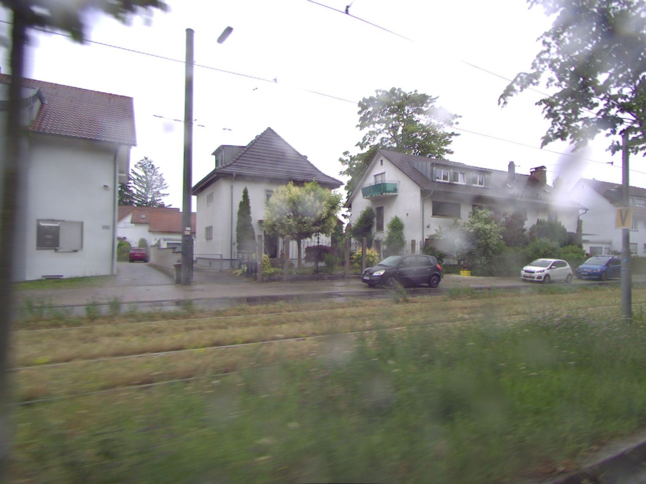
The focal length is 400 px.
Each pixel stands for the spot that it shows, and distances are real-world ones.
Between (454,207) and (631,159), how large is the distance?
26776 mm

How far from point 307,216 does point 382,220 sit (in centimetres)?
1430

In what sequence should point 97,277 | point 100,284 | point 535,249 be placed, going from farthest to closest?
point 535,249, point 97,277, point 100,284

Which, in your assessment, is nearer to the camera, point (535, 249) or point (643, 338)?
point (643, 338)

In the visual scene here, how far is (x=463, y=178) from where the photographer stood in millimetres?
34214

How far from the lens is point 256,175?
1097 inches

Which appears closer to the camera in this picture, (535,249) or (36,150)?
(36,150)

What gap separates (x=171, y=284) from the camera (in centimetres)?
1775

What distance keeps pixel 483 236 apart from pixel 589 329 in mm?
23114

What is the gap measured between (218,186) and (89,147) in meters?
8.19

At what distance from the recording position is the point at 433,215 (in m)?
31.8

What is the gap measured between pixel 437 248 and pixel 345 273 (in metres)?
10.6

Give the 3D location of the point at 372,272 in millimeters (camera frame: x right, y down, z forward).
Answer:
(2352, 1389, 18602)

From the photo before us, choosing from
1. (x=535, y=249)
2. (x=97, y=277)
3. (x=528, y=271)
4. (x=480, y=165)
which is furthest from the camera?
(x=480, y=165)

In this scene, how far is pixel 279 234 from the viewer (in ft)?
81.1

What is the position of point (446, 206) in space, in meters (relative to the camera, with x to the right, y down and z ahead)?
(11.16, -3.10, 35.35)

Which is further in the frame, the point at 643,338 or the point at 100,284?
the point at 100,284

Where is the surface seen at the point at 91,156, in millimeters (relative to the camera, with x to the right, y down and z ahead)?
(-11993, -4291, 21270)

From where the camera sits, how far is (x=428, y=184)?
3074cm

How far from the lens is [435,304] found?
11.4m

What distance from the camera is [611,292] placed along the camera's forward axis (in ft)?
49.7

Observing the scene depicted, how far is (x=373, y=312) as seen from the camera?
32.3ft

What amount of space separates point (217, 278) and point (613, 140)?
18134 millimetres
